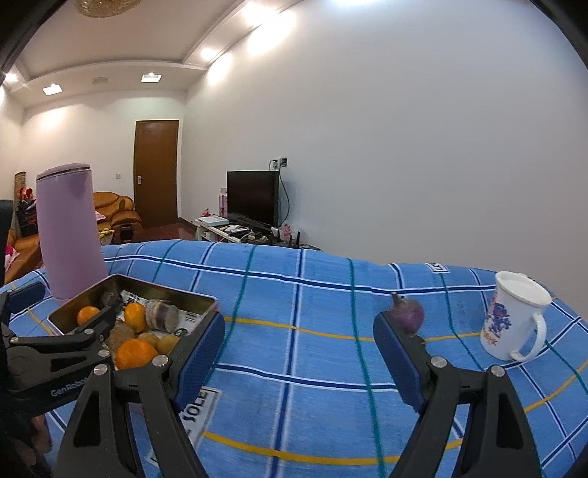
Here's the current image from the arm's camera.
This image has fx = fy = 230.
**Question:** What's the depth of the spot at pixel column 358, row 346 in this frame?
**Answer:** Around 9.6 in.

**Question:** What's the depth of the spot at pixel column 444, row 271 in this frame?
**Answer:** Around 12.5 in.

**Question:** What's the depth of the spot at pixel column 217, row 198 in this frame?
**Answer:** Around 109.7 in.

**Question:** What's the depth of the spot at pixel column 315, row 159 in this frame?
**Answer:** Around 62.7 in.

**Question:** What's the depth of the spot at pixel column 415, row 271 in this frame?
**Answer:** Around 12.8 in.

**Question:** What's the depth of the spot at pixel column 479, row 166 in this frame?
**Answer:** Around 32.2 in.

